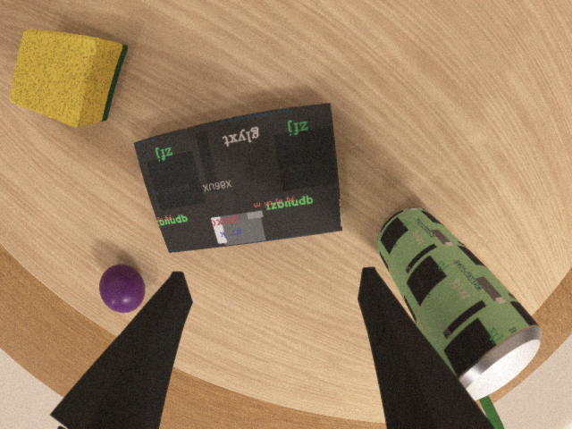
What's the image-vertical offset of the box at (244, 179) from the gripper's line in the wrist camera? Answer in a sentence. Answer: Aligning the fingers with the box at (244, 179), as seen in the wrist camera, takes a vertical move of 3.5 cm up.
The box at (244, 179) sideways from the fingers: how far? Answer in a sentence. Answer: For the fingers to line up with the box at (244, 179), the hand should shift 1.9 cm left.
To aim at the point at (84, 18), where should the TCP go, across and up or down? Answer in a sentence. Answer: Before approaching the point at (84, 18), the arm must first move 14.8 cm left and 16.8 cm up.
How much up or down, in gripper terms, separates the jaws' aim from the sponge at (67, 76)? Answer in a sentence. Answer: On the wrist cam picture, the sponge at (67, 76) is away from where the fingers aim, vertically, by 11.4 cm up.
Which sits nearest the claw tips: the can or the ball? Answer in a sentence. Answer: The hand is nearer to either the can or the ball, and that one is the can.
Robot, how far forward along the gripper's axis is the box at (244, 179) from your fingertips? Answer in a sentence. Answer: To be level with the box at (244, 179), the gripper must still advance 5.6 cm.
